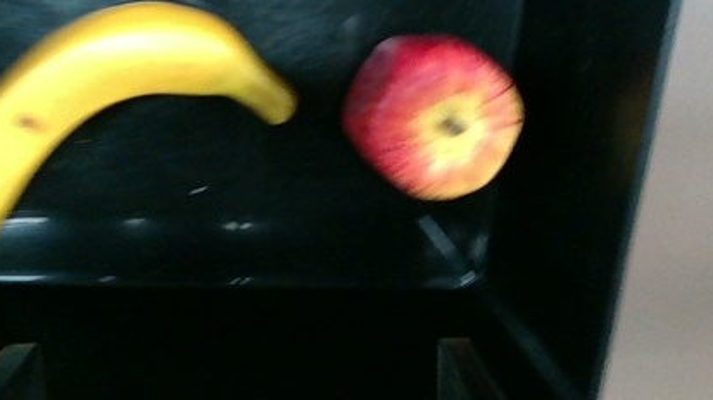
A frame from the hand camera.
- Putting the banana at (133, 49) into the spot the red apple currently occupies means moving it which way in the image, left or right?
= right
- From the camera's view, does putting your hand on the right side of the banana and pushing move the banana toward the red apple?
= no
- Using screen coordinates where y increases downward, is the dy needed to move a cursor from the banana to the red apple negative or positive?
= positive
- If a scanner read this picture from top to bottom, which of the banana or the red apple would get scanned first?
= the banana
